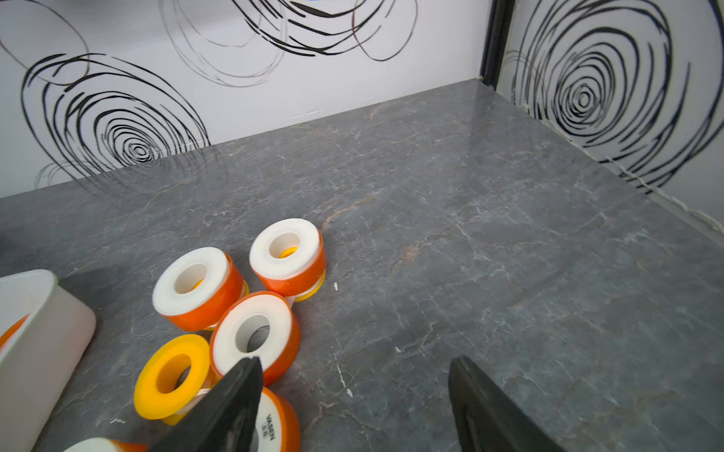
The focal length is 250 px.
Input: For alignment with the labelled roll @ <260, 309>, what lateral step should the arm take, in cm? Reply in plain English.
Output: 8.7cm to the left, roughly.
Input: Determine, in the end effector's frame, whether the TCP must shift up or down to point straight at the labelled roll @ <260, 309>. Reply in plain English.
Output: It's down in the gripper's frame.
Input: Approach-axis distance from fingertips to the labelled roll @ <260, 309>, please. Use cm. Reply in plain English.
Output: Close to 11.0cm.
